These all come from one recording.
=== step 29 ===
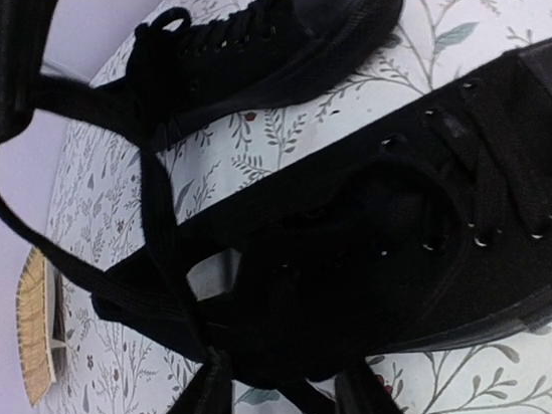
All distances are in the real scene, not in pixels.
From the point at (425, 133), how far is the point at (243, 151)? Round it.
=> Around 14 cm, point to point.
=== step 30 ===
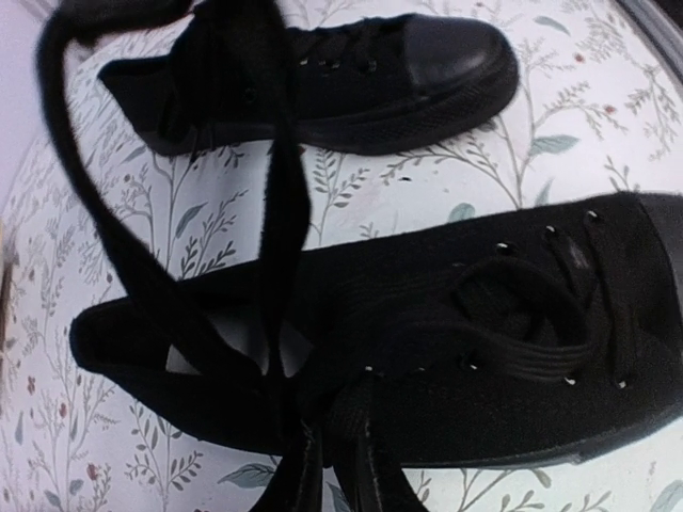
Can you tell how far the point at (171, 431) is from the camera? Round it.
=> Its depth is about 16 cm.
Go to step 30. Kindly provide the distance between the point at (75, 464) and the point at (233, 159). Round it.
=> Best guess: 23 cm.
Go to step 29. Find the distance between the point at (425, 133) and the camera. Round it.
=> It's about 10 cm away.
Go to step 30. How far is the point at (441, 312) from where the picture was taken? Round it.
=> 9 cm from the camera.
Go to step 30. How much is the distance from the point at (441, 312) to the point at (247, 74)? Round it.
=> The distance is about 15 cm.
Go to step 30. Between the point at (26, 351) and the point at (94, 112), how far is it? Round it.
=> Around 27 cm.
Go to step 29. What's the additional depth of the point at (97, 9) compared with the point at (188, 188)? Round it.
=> Roughly 23 cm farther from the camera.
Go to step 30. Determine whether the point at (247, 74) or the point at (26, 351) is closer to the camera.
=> That would be the point at (247, 74).
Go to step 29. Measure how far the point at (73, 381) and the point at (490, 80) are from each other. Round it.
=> Just about 43 cm.
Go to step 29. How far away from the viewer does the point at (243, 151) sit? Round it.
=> Estimated at 22 cm.
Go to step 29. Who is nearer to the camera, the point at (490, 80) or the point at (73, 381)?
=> Closer: the point at (490, 80)
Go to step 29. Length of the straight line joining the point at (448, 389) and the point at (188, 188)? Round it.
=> 21 cm
